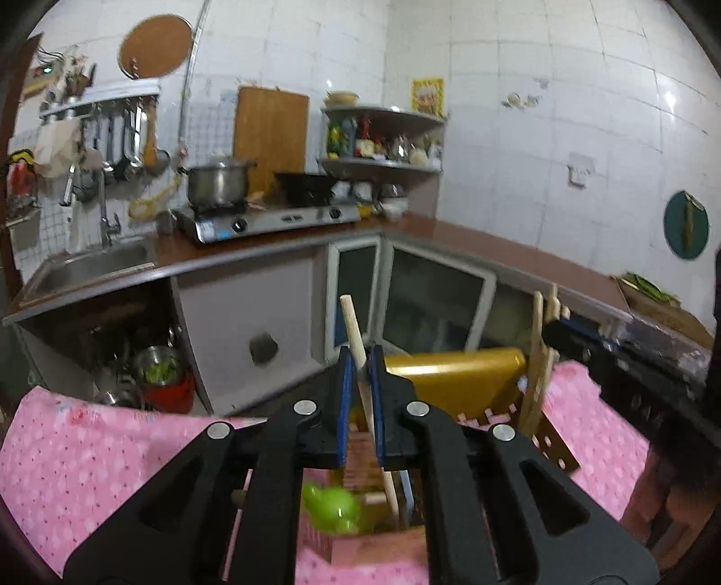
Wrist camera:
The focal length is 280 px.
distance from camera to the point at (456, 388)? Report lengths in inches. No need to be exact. Approximately 6 inches.
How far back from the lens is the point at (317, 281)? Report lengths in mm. It's roughly 1150 millimeters from the lens.
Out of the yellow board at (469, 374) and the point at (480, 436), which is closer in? That would be the point at (480, 436).
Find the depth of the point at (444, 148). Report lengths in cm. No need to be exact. It's 151 centimeters away.
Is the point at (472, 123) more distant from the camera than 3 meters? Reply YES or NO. NO
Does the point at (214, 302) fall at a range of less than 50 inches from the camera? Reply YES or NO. YES
